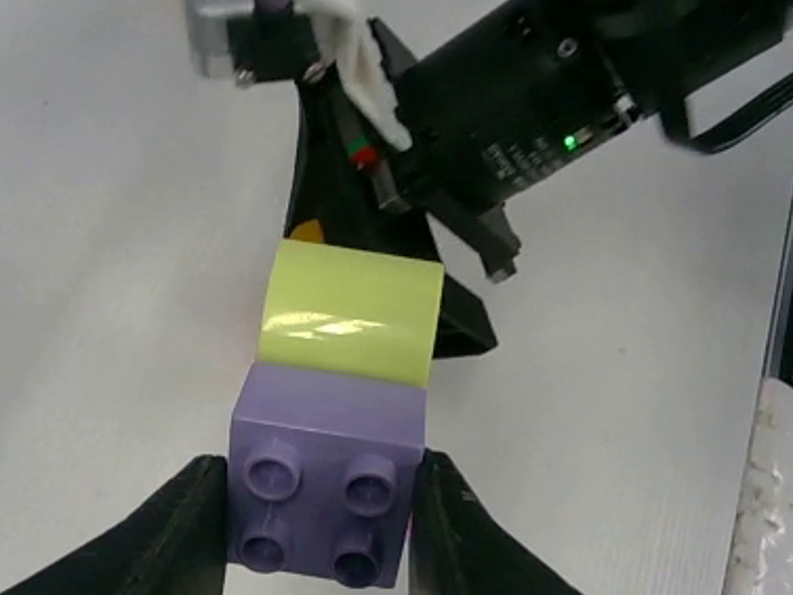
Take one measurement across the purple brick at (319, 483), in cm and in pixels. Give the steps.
Physical size ≈ 3.4 cm
Edges: (304, 572), (338, 375)
Apparent size = sqrt((338 - 304)^2 + (572 - 375)^2) = 200 px
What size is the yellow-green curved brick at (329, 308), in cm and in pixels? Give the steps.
Physical size ≈ 3.0 cm
Edges: (268, 298), (436, 326)
Apparent size = sqrt((436 - 268)^2 + (326 - 298)^2) = 170 px
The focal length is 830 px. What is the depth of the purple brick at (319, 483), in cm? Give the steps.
Distance = focal length * physical size / apparent size = 830 * 3.4 / 200 = 14.1 cm
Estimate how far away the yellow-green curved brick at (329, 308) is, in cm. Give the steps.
Distance = focal length * physical size / apparent size = 830 * 3.0 / 170 = 14.6 cm
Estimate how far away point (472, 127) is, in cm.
25.9
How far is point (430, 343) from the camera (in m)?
0.147
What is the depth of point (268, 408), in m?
0.133
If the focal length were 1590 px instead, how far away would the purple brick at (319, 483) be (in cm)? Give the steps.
Distance = focal length * physical size / apparent size = 1590 * 3.4 / 200 = 27.0 cm
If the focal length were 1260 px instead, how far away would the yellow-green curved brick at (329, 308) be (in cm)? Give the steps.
Distance = focal length * physical size / apparent size = 1260 * 3.0 / 170 = 22.2 cm
